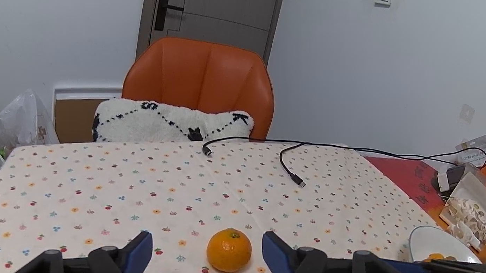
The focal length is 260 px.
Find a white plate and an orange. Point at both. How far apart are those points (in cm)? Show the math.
White plate: at (427, 240), depth ~ 26.1 cm
Orange: at (229, 249), depth ~ 20.9 cm
Offset in the image plane ~ 29.2 cm
Depth offset = 26.1 - 20.9 = 5.2 cm
Straight-line distance = sqrt(offset in the image plane**2 + depth offset**2) = sqrt(29.2**2 + 5.2**2) = 29.7 cm
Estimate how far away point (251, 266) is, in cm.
23.2
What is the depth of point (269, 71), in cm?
168.0
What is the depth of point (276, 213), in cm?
31.0
